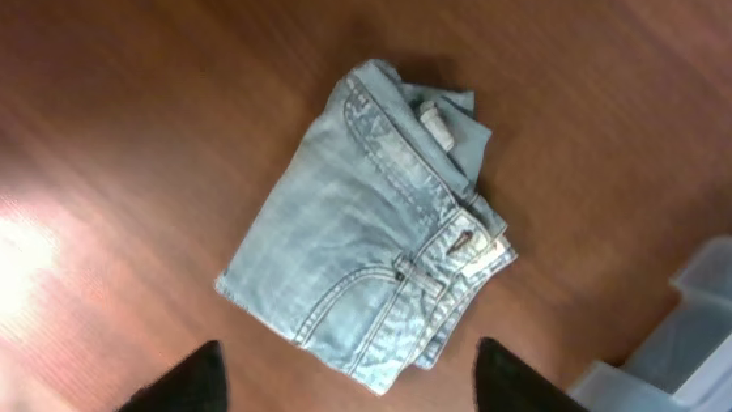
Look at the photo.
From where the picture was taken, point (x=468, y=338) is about 16 in away.
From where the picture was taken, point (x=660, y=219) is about 16 in away.
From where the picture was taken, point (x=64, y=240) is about 16 in away.
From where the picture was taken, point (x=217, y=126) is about 16 in away.
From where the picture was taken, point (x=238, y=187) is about 16 in away.
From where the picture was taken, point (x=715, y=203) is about 17 in away.
